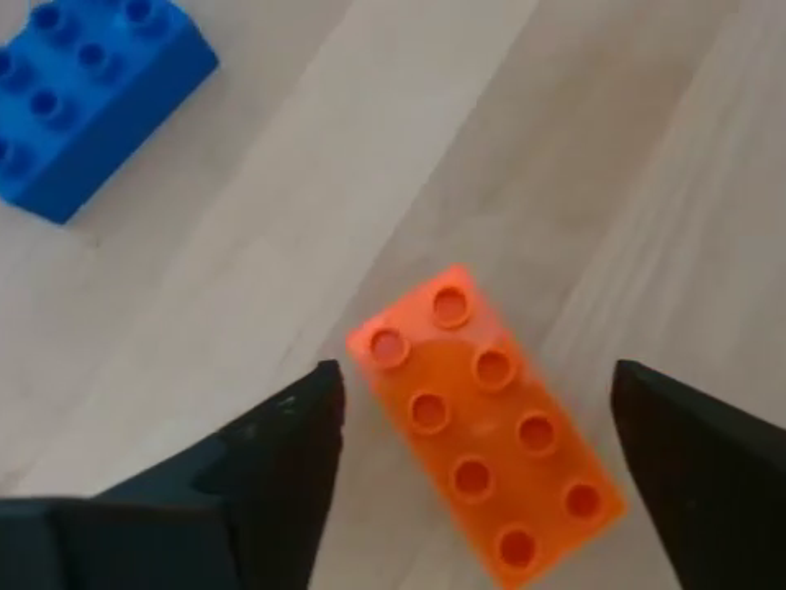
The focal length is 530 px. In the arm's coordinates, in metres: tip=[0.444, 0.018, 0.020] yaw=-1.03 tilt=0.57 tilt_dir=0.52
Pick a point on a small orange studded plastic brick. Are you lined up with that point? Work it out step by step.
Small orange studded plastic brick: at (506, 456)
Going straight down, the gripper lands at: (476, 393)
Error right in the picture ≈ 0.006 m
Error up in the picture ≈ -0.013 m
Picture right, in the arm's axes = (cos(yaw), sin(yaw)) = (cos(-1.03), sin(-1.03)) = (0.515, -0.857)
Picture up, in the arm's axes = (-sin(yaw), cos(yaw)) = (0.857, 0.515)
Move = error right * picture right + error up * picture up = 0.006 * (0.515, -0.857) + (-0.013) * (0.857, 0.515) = (-0.008, -0.012) m
Goal = tip + move = (0.444, 0.018) + (-0.008, -0.012) = (0.436, 0.006) m
Distance to move = sqrt((-0.008)^2 + (-0.012)^2) = 0.014 m
Lined up (within 0.02 m)? 0.014 < 0.02, so yes
